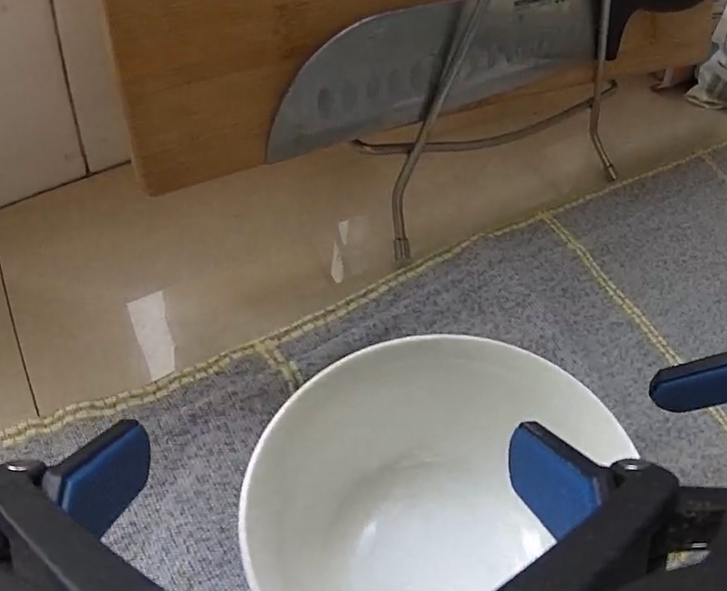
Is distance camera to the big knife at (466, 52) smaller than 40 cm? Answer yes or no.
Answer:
yes
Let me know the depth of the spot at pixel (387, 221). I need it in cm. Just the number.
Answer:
28.1
